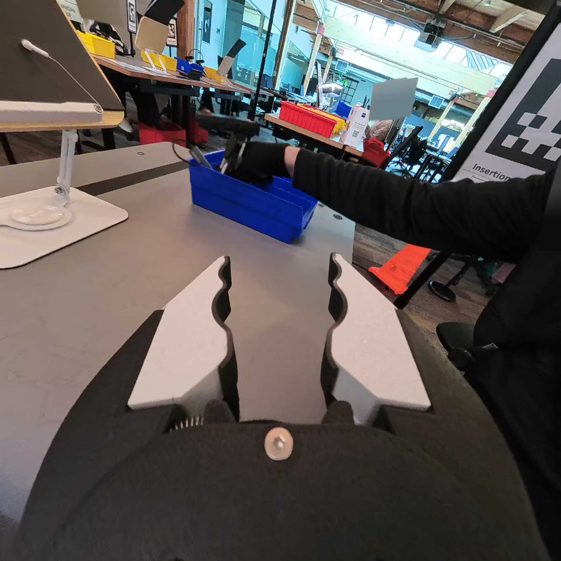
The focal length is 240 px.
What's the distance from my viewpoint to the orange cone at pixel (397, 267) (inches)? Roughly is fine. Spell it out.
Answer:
seventy-one inches
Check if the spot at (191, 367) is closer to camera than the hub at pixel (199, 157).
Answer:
yes
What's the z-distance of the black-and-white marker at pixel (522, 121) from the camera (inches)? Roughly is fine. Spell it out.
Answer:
eighteen inches
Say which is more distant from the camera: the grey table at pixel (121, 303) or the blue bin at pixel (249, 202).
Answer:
the blue bin
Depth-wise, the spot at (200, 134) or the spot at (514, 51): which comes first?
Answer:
the spot at (200, 134)
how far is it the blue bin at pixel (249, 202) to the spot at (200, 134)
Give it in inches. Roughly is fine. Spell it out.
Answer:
one hundred thirty-six inches
